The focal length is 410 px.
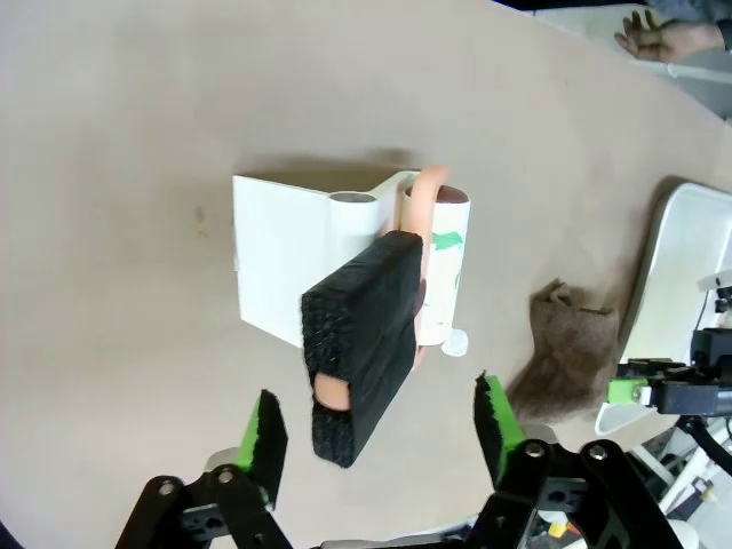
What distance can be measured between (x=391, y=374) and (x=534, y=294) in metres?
0.246

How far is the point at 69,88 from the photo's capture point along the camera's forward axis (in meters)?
0.182

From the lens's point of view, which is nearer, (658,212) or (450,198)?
(450,198)

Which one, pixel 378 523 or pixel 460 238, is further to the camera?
pixel 378 523

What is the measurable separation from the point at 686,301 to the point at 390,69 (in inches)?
22.10

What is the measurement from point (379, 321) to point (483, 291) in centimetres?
21.8

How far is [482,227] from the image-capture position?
0.326 m

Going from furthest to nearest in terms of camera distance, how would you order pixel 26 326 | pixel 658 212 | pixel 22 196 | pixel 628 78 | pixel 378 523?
1. pixel 378 523
2. pixel 658 212
3. pixel 628 78
4. pixel 26 326
5. pixel 22 196

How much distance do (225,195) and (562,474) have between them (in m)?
0.240

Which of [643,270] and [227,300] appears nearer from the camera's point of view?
[227,300]

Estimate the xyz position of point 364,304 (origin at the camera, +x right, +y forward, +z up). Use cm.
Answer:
(-0.4, 14.4, -0.3)

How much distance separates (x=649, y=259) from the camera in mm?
406

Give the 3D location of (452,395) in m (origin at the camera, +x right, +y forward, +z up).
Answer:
(0.078, 0.400, -0.099)

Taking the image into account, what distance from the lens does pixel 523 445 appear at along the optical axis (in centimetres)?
10.3

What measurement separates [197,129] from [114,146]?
55mm

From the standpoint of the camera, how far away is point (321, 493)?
404 millimetres

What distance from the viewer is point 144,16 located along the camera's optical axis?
0.593 ft

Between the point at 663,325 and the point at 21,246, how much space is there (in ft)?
2.426

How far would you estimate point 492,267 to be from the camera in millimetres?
347

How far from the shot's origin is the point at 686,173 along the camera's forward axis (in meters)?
0.395

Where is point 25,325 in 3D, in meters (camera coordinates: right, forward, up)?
(-0.260, 0.230, -0.022)

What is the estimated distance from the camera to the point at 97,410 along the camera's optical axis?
0.279 m

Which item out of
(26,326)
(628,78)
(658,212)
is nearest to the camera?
(26,326)
